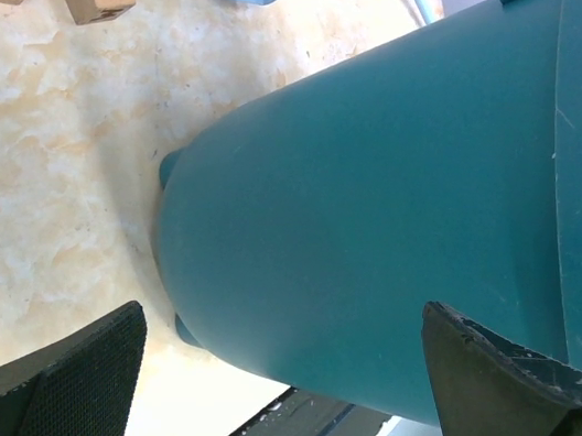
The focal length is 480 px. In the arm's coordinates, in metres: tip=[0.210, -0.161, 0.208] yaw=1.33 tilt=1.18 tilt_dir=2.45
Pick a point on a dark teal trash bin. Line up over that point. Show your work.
Dark teal trash bin: at (439, 174)
Going straight down, the gripper lands at: (42, 310)
Error right in the picture ≈ 0.049 m
Error up in the picture ≈ 0.049 m
Picture right, in the arm's axes = (cos(yaw), sin(yaw)) = (cos(1.33), sin(1.33)) = (0.238, 0.971)
Picture up, in the arm's axes = (-sin(yaw), cos(yaw)) = (-0.971, 0.238)
Move = error right · picture right + error up · picture up = 0.049 · (0.238, 0.971) + 0.049 · (-0.971, 0.238) = (-0.036, 0.059) m
Goal = tip + move = (0.210, -0.161) + (-0.036, 0.059) = (0.174, -0.102) m
Length of the move = √((-0.036)² + 0.059²) = 0.069 m
Lined up to begin with (within 0.02 m)? 0.069 ≥ 0.02, so no
